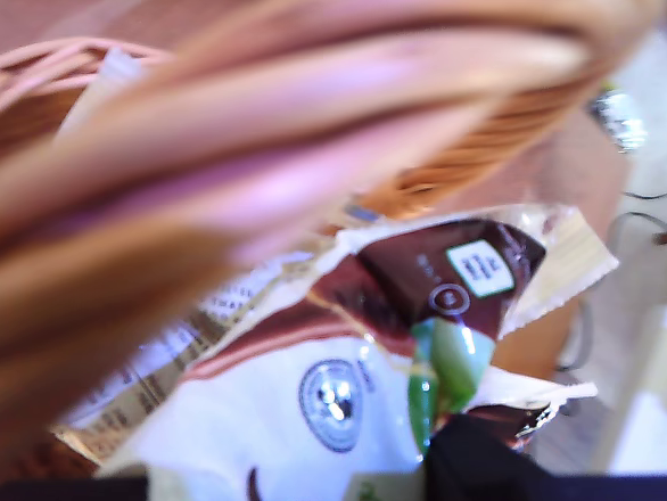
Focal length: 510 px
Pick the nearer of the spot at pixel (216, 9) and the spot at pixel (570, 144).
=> the spot at pixel (216, 9)
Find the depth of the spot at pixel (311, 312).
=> 3.5 inches
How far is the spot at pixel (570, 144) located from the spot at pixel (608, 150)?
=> 1.9 inches
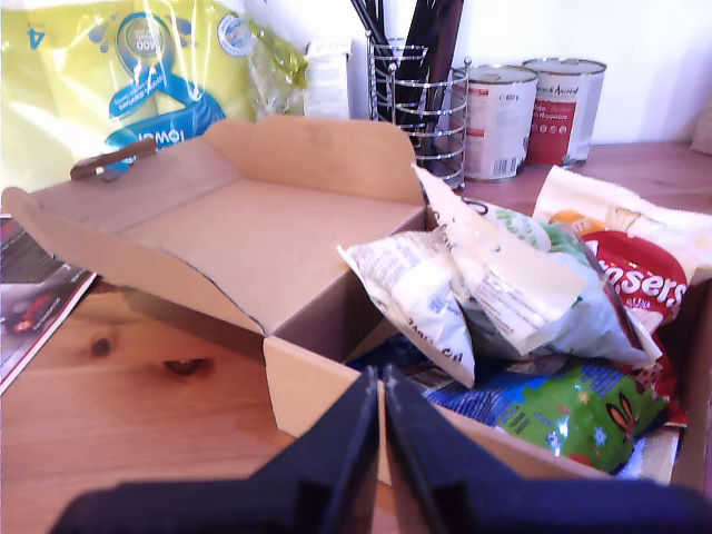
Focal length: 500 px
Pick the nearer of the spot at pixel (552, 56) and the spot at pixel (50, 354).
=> the spot at pixel (50, 354)
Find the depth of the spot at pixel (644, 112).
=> 28.3 inches
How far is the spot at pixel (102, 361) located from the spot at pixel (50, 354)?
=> 1.4 inches
